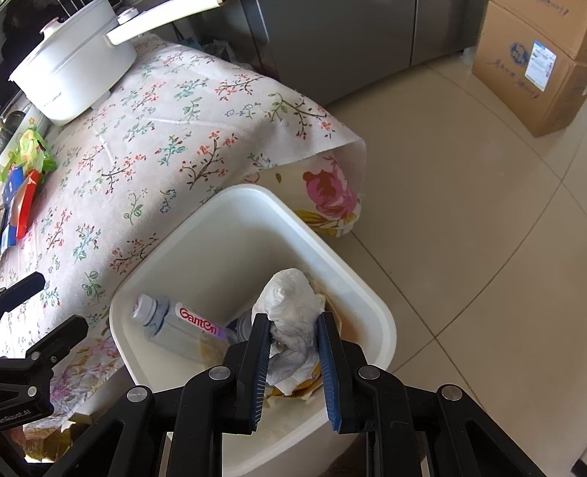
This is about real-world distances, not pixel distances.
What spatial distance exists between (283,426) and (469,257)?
0.445 meters

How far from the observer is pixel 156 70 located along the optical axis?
1.096ft

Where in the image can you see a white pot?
[73,70]

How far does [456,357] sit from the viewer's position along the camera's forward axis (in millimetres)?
377

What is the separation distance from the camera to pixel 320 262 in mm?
246

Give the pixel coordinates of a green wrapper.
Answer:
(29, 150)

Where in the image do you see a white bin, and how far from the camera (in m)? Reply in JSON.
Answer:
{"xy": [206, 239], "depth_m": 0.278}

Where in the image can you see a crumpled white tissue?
(294, 308)

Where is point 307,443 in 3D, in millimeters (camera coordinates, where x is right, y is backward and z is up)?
(26, -378, -368)

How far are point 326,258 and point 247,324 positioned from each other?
0.521ft

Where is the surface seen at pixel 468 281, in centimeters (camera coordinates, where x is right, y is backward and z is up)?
(33.8, -41.4, -7.1)

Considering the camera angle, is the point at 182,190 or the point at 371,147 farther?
the point at 371,147

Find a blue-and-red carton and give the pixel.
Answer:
(20, 198)

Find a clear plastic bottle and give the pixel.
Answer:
(176,327)

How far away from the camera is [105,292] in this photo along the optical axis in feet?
0.719

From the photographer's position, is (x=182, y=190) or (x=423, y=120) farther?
(x=423, y=120)

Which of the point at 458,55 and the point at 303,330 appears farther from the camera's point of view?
the point at 458,55

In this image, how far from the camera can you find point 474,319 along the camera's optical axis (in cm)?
39.1

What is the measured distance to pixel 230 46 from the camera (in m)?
0.482

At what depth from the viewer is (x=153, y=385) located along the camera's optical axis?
0.204 meters

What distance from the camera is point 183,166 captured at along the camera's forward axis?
0.220m

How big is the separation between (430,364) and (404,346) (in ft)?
0.210

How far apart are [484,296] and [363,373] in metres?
0.483
